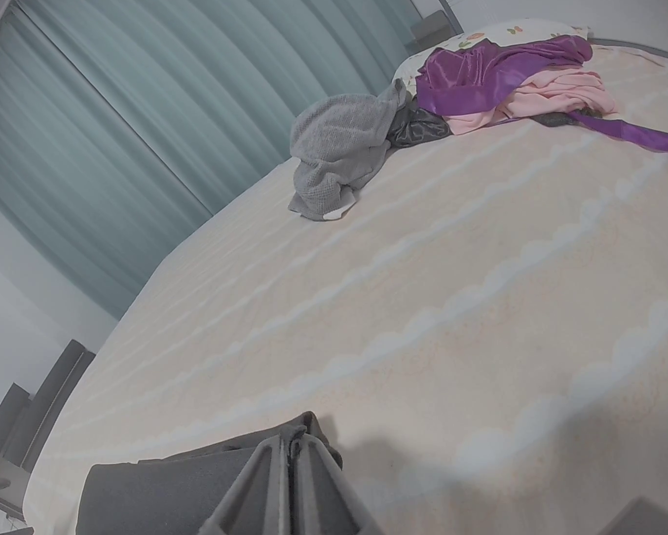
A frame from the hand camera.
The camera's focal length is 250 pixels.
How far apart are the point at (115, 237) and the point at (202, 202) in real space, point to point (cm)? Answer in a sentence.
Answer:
A straight line from the point at (115, 237) to the point at (202, 202) would be 80.7 centimeters long.
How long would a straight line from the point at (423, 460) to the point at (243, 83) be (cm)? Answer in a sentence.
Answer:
The real-world distance between the point at (423, 460) and the point at (243, 83) is approximately 162.1 centimeters.
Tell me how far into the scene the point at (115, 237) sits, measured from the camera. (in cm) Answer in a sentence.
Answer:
Seen from the camera, the point at (115, 237) lies at a depth of 147.3 centimeters.
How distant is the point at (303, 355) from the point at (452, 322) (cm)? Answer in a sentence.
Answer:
From the point at (452, 322) to the point at (303, 355) it is 10.1 centimeters.
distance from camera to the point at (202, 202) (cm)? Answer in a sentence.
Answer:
The estimated depth of the point at (202, 202) from the camera is 147.9 centimeters.
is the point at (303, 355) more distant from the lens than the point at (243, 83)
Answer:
No
